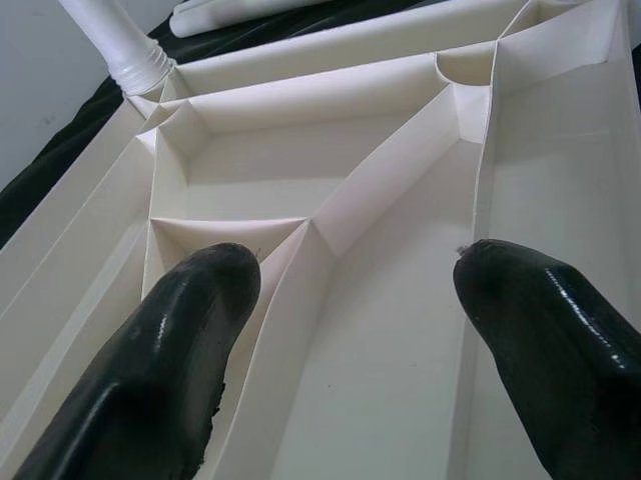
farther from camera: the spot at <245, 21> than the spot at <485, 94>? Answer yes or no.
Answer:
yes
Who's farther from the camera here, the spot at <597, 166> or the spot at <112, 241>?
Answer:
the spot at <112, 241>
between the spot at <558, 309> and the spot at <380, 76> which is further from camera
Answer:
the spot at <380, 76>
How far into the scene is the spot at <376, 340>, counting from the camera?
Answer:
142 millimetres
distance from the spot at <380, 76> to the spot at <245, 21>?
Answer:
265 millimetres
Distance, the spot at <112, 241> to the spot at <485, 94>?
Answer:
214 millimetres
